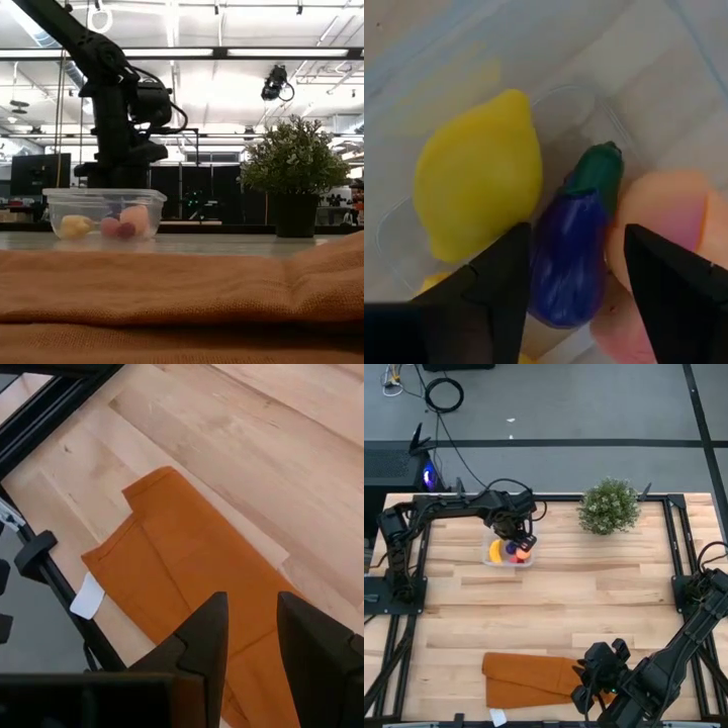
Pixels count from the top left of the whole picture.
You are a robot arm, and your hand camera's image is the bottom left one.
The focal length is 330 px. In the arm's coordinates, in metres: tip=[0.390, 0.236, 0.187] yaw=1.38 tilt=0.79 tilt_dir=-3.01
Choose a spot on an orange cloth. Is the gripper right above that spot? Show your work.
Orange cloth: at (199, 566)
Where the gripper would land: (307, 649)
Gap right in the image ~ -0.103 m
Gap up in the image ~ 0.085 m
Image right, in the arm's axes = (cos(yaw), sin(yaw)) = (cos(1.38), sin(1.38)) = (0.190, 0.982)
Image up, in the arm's axes = (-sin(yaw), cos(yaw)) = (-0.982, 0.190)
Move = gap right * image right + gap up * image up = -0.103 * (0.190, 0.982) + 0.085 * (-0.982, 0.190) = (-0.103, -0.085) m
New position = tip + move = (0.390, 0.236) + (-0.103, -0.085) = (0.287, 0.151) m
Distance to move = sqrt((-0.103)**2 + (-0.085)**2) = 0.134 m
Lined up (within 0.02 m)? 0.134 >= 0.02, so no
